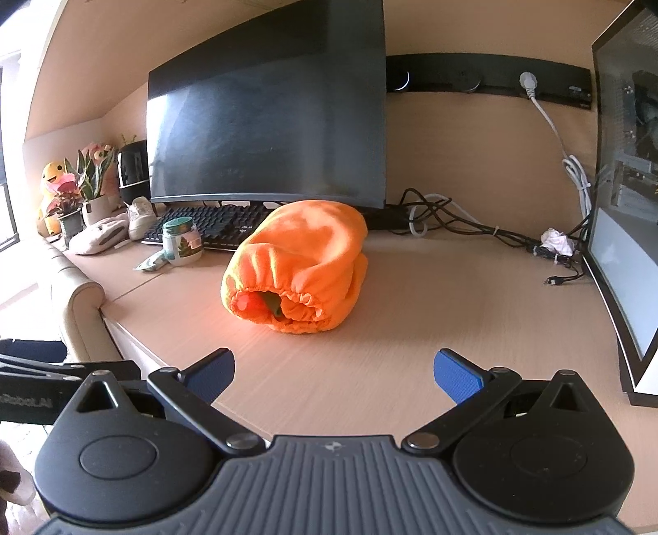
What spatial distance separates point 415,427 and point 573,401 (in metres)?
0.174

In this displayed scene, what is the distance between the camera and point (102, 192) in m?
1.055

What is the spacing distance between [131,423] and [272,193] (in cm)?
54.1

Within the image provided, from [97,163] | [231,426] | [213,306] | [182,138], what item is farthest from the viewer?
[97,163]

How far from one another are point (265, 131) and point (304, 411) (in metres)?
0.479

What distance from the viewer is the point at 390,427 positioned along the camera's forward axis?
218 millimetres

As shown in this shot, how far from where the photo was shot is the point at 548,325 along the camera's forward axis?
301mm

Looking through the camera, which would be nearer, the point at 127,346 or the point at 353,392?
the point at 353,392

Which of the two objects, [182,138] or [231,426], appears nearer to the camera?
[231,426]

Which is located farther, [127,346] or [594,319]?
[127,346]

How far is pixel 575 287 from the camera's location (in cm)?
36.2

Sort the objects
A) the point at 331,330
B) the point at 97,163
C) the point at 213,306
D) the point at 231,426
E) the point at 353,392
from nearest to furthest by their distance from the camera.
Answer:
the point at 231,426, the point at 353,392, the point at 331,330, the point at 213,306, the point at 97,163

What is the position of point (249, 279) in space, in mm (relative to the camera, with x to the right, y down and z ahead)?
(-87, 3, 306)

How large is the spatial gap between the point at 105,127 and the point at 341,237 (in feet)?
5.643

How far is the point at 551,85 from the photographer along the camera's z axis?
356 millimetres

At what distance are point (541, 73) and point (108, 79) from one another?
1.293 m

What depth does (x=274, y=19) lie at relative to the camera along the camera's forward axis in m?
0.411

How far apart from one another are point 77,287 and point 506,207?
78.6 cm

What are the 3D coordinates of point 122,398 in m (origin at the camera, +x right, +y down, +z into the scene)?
(-0.058, 0.033, 0.064)

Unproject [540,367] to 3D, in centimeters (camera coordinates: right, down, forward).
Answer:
(20.9, 9.2, 24.7)

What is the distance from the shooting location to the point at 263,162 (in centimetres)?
53.9

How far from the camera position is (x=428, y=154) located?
55.1 centimetres

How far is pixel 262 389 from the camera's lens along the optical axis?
0.871ft
